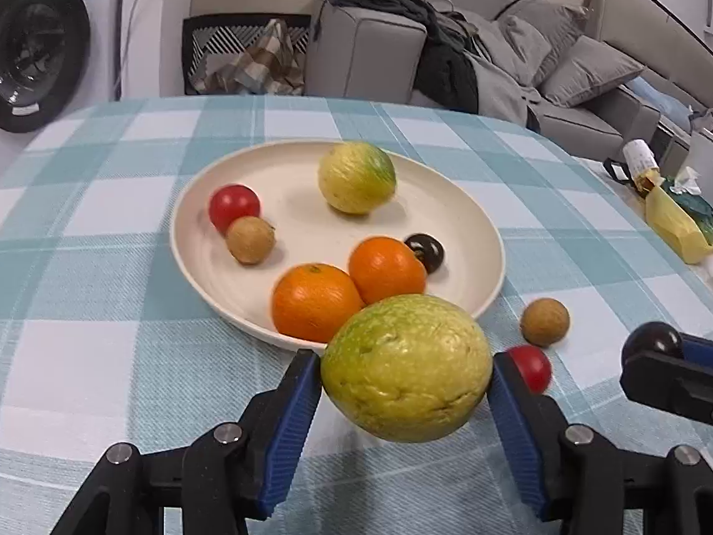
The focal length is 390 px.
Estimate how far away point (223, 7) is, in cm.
121.5
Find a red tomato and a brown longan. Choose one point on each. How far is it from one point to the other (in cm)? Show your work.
Red tomato: pixel (234, 206), depth ≈ 20.1 cm
Brown longan: pixel (252, 239), depth ≈ 19.0 cm
Gap across the image ≈ 2.6 cm
Depth gap = 20.1 - 19.0 = 1.1 cm
Total distance = √(gap across the image² + depth gap²) = √(2.6² + 1.1²) = 2.8 cm
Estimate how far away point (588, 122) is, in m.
1.334
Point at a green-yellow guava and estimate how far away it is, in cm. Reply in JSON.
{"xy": [406, 367], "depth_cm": 10.0}
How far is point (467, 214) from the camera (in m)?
0.264
